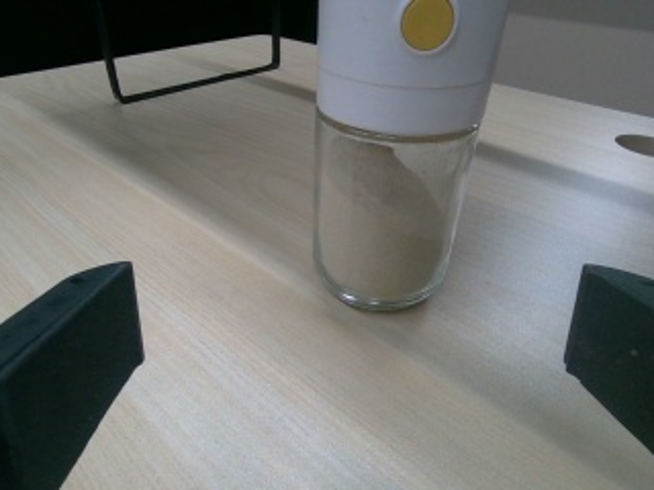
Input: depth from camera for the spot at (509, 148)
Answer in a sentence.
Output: The distance from the camera to the spot at (509, 148) is 34.7 centimeters.
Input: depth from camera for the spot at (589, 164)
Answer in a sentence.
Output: The distance from the camera to the spot at (589, 164) is 33.2 centimeters.
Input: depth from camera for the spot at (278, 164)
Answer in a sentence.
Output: The distance from the camera to the spot at (278, 164) is 30.5 centimeters.
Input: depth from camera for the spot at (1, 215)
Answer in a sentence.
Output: The distance from the camera to the spot at (1, 215) is 24.0 centimeters.
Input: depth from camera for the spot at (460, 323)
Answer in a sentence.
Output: The distance from the camera to the spot at (460, 323) is 19.4 centimeters.
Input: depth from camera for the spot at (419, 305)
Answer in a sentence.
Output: The distance from the camera to the spot at (419, 305) is 20.2 centimeters.
